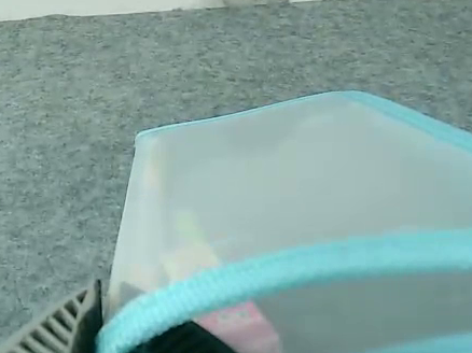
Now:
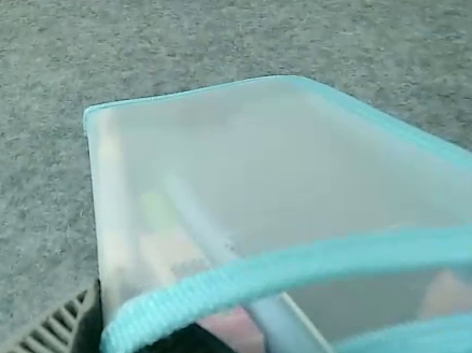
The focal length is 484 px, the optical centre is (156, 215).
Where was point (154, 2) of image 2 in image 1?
[216, 27]
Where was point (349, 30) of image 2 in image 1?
[411, 67]
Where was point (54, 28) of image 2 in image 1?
[118, 46]
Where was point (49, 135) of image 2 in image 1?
[108, 149]
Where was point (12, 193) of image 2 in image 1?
[71, 202]
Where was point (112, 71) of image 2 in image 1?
[172, 91]
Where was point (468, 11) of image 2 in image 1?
out of view
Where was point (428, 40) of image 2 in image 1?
out of view
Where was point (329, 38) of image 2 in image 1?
[390, 73]
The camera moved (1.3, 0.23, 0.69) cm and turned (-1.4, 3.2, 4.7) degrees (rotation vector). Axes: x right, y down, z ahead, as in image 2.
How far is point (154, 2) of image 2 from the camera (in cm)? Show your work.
Match in image 1: (216, 27)
Lens distortion: small
With the camera's turn undone = (216, 27) rotated by (1.4, -3.2, -4.7) degrees = (173, 11)
Parallax in x = 173 - 154 = 19 px
Pixels from centre = 173 - 156 = 17 px
Depth = (focal length * move right - pixels from centre * move ahead) / parallax = (484 * 1.3 - 17 * 0.69) / 19 = (629.2 - 11.73) / 19 = 617.47 / 19 = 32.5 cm
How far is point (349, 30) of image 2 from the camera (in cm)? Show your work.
Match in image 1: (411, 67)
Lens distortion: small
With the camera's turn undone = (411, 67) rotated by (1.4, -3.2, -4.7) degrees = (366, 39)
Parallax in x = 366 - 349 = 17 px
Pixels from centre = 366 - 156 = 210 px
Depth = (focal length * move right - pixels from centre * move ahead) / parallax = (484 * 1.3 - 210 * 0.69) / 17 = (629.2 - 144.9) / 17 = 484.3 / 17 = 28.5 cm
